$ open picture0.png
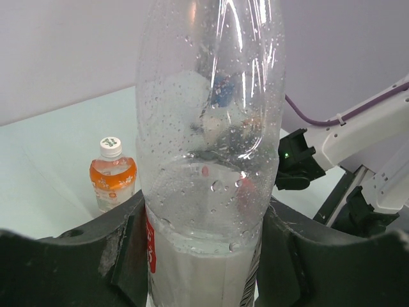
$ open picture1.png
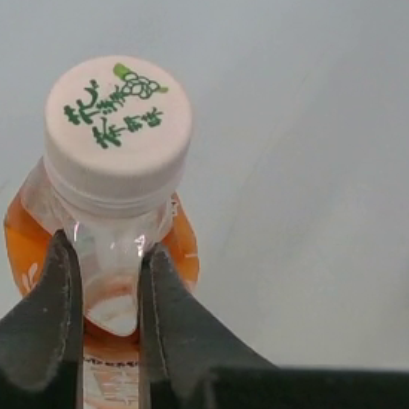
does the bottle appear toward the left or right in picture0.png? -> Left.
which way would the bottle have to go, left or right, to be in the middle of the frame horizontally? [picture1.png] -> Right.
